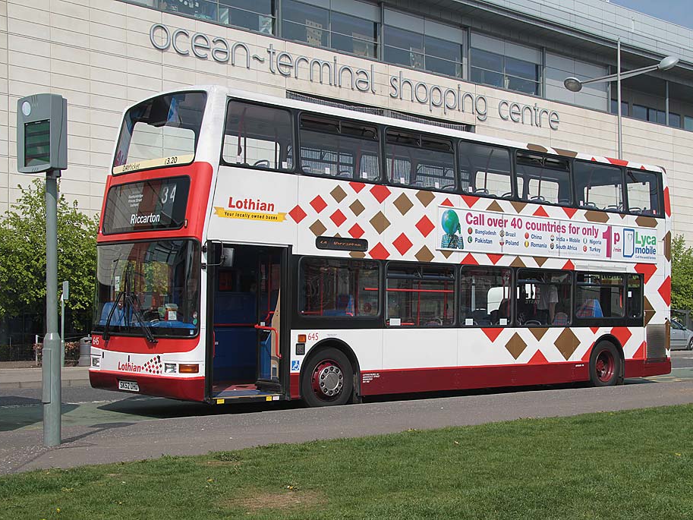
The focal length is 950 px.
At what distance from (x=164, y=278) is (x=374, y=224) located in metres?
3.84

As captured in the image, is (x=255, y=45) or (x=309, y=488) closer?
(x=309, y=488)

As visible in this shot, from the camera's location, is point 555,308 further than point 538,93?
No

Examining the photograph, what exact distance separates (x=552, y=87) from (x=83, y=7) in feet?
85.5

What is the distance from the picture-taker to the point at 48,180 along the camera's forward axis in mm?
9959

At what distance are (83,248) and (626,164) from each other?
1844 centimetres

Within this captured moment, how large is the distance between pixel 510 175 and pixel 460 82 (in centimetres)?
2816

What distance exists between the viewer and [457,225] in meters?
16.9

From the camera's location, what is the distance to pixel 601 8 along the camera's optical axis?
52.2 m

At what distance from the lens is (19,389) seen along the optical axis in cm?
1999

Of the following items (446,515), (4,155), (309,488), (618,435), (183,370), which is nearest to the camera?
(446,515)

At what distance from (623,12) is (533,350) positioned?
40.5 metres

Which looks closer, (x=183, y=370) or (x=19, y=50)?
(x=183, y=370)

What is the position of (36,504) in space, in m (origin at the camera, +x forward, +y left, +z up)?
(6.50, 2.12, -1.67)

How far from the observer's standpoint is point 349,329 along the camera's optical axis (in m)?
15.2

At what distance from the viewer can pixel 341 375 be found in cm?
1511

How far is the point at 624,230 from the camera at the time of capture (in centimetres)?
2002

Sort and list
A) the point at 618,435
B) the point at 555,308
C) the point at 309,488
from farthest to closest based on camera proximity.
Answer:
the point at 555,308
the point at 618,435
the point at 309,488

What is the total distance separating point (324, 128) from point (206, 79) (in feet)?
74.2

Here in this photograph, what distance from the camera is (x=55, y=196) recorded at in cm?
1030

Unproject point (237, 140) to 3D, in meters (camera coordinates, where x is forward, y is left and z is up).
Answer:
(13.78, 1.58, 1.74)

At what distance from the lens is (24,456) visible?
29.6 feet

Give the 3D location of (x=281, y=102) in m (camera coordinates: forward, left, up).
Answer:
(14.59, 1.01, 2.43)
